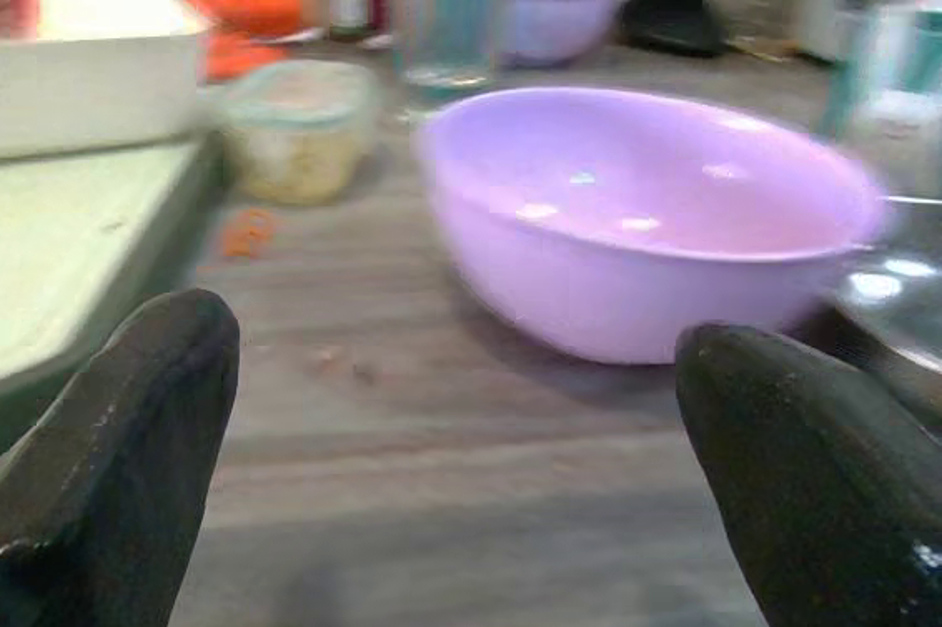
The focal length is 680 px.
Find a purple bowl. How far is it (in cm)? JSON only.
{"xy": [653, 217], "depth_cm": 26.6}
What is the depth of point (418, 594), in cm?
15.2
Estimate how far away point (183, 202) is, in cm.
27.3
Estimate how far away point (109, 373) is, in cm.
7.2
